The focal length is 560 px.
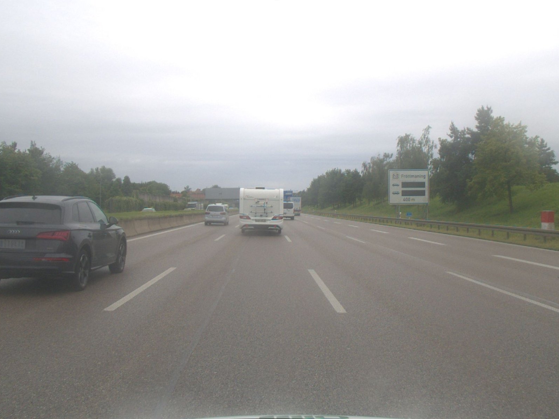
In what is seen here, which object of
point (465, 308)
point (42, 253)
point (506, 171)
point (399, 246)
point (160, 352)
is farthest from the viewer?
point (506, 171)

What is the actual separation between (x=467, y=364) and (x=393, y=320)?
2.25 metres

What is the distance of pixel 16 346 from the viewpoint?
6.11 m

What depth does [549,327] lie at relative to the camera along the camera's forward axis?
7612 mm

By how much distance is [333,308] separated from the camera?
8.70 metres

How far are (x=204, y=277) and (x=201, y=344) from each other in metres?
6.21

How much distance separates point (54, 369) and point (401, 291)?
6.98m

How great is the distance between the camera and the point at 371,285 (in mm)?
11525

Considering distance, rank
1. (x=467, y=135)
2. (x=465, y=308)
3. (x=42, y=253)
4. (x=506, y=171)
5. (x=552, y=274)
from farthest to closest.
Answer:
(x=467, y=135) > (x=506, y=171) > (x=552, y=274) > (x=465, y=308) > (x=42, y=253)

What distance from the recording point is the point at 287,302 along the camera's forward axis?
9221mm

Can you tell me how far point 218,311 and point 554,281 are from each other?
8.16m

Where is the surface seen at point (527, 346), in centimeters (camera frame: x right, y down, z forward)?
(283, 149, 647)

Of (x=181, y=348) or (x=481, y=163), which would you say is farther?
(x=481, y=163)

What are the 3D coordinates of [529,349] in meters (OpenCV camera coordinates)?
(2.80, 1.50, 6.36)

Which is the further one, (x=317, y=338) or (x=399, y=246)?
(x=399, y=246)

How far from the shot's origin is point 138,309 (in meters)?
8.36

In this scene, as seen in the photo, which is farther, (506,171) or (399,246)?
(506,171)

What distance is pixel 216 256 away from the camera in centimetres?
1784

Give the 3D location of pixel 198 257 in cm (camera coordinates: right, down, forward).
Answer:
(-242, 139, 1698)

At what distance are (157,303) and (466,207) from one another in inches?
2636

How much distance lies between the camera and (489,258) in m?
18.6

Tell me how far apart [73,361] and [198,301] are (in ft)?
12.1

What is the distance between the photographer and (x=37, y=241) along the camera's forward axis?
8.00 meters
